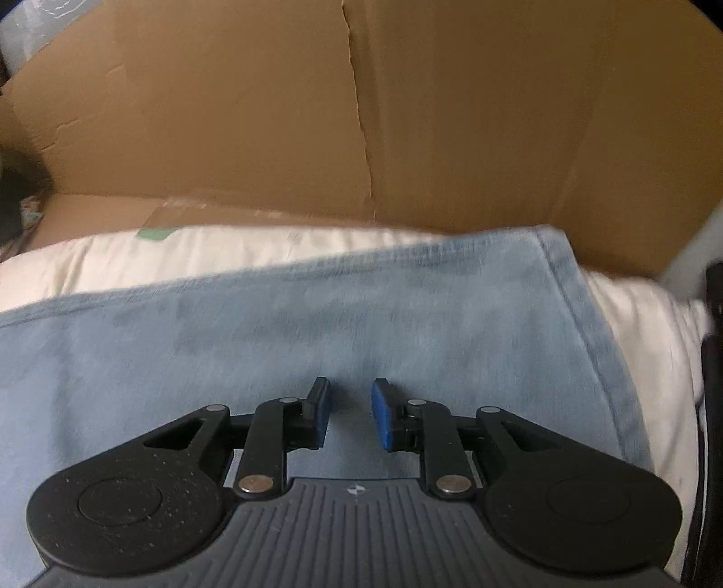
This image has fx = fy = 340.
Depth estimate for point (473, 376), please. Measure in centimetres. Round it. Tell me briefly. The camera is separated from point (473, 376) by 14 centimetres.
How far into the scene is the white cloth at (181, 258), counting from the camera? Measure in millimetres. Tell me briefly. In camera coordinates, the white cloth at (181, 258) has a depth of 189 millimetres.
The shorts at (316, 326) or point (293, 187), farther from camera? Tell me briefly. Comparing the shorts at (316, 326) with point (293, 187), the object at greater depth is point (293, 187).
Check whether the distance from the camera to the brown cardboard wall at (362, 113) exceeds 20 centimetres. nope
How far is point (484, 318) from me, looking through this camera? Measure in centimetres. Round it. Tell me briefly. Looking through the camera, point (484, 318) is about 15 centimetres away.
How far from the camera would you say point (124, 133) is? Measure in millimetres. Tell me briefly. The estimated depth of point (124, 133) from the camera is 208 millimetres.
